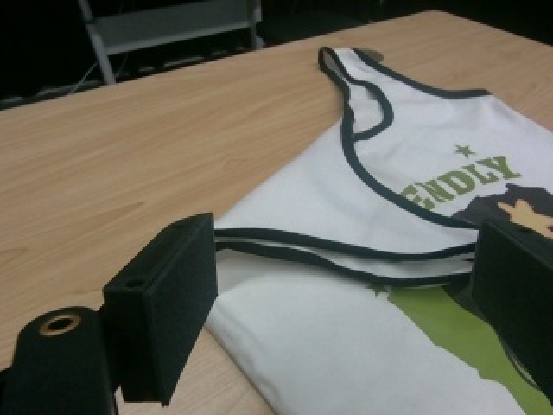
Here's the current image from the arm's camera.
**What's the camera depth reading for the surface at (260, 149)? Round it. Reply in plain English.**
I'd estimate 12 inches.

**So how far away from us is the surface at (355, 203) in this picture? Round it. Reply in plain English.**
I'd estimate 10 inches.

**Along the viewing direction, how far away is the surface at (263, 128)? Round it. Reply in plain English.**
Somewhere near 13 inches.

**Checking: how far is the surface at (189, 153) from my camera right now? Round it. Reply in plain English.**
Somewhere near 12 inches.

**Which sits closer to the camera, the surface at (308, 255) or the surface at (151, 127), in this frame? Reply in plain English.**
I'd say the surface at (308, 255).

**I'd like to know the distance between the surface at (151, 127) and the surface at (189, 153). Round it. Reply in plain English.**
roughly 2 inches

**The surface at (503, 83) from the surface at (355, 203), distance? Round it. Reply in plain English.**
Roughly 11 inches.

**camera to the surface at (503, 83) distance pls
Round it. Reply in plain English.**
I'd estimate 16 inches.

